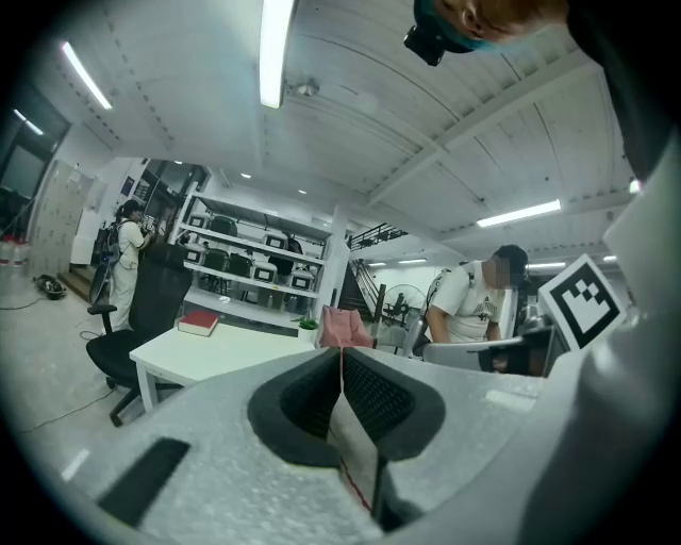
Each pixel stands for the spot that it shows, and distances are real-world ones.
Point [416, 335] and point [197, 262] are 2.57 metres apart.
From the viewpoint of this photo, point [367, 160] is 2.02 metres away.
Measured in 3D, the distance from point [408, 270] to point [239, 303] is 5.69 metres.
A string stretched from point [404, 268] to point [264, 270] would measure 5.56 metres.
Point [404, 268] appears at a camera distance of 6.21 metres.
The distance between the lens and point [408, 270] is 6.02 metres.
